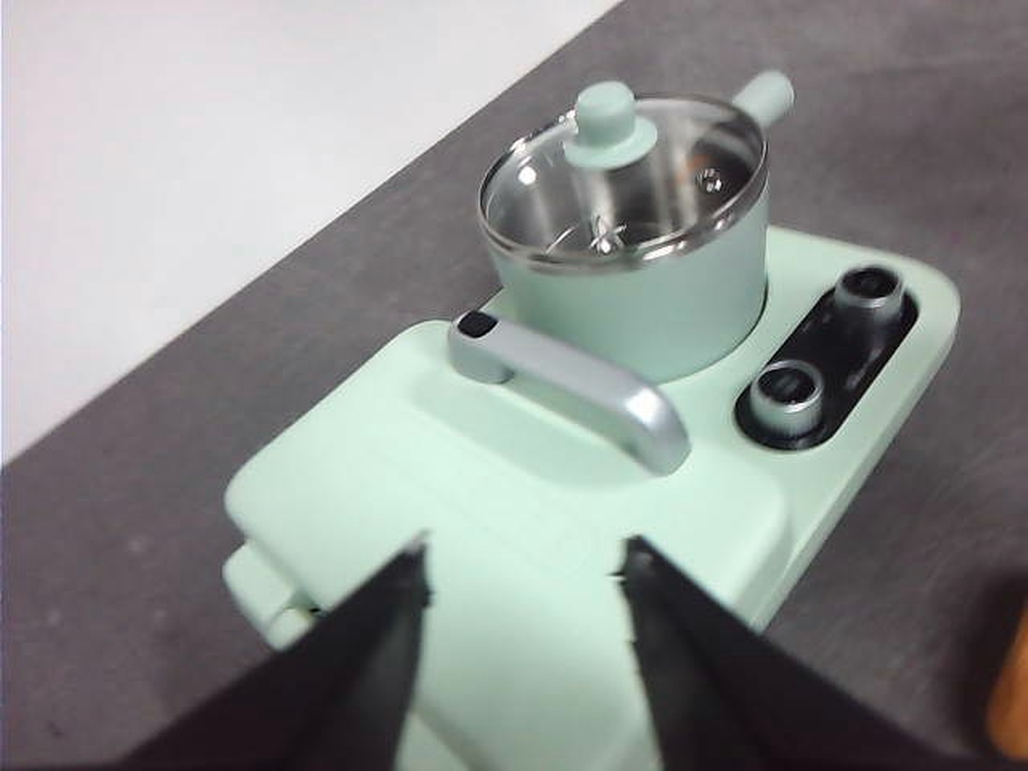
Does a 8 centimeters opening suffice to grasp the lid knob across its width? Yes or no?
Yes
